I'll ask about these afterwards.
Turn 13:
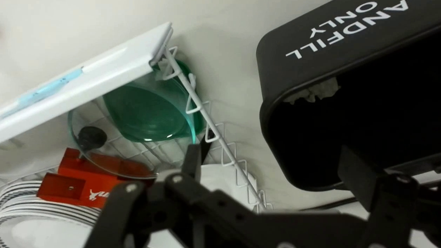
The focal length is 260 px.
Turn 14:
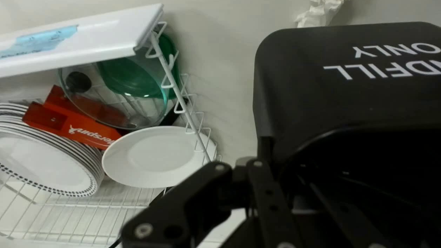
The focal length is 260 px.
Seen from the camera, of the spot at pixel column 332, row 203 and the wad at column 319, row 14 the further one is the wad at column 319, row 14.
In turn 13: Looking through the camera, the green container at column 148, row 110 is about 37.4 cm away.
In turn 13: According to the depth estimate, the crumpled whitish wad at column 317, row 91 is 34.1 cm from the camera.
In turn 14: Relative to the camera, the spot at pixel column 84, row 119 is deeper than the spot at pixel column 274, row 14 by 11.5 cm.
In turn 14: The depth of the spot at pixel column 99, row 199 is 69.5 cm.
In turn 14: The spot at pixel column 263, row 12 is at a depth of 33.7 cm.
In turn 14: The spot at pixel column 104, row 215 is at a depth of 67.1 cm.
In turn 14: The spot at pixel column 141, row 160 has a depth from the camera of 55.8 cm.
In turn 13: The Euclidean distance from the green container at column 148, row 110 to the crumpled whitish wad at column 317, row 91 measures 23.6 cm.
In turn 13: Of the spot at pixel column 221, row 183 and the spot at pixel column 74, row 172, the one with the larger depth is the spot at pixel column 221, row 183.
